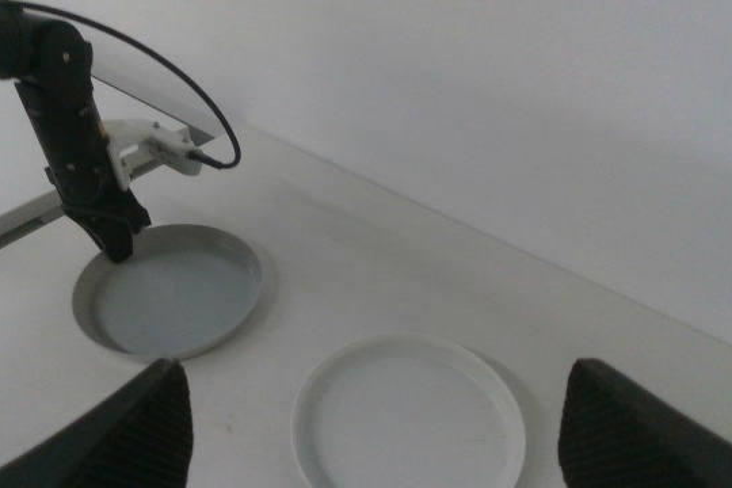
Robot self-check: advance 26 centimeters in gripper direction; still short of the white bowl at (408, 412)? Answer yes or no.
yes
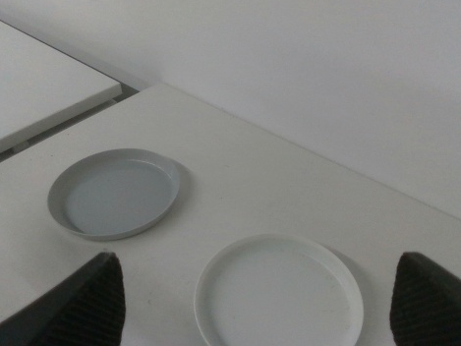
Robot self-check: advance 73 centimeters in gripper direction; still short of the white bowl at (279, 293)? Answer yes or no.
no
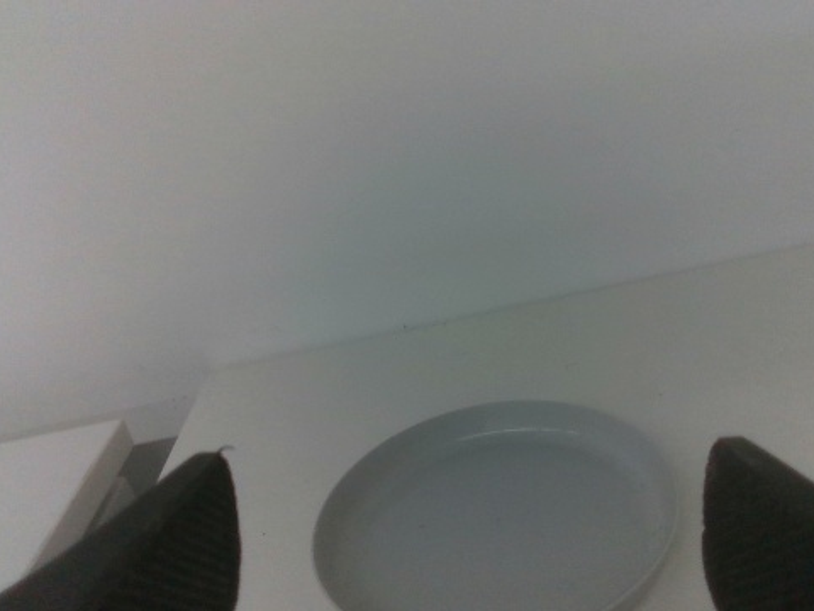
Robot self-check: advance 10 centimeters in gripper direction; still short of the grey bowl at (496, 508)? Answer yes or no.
yes
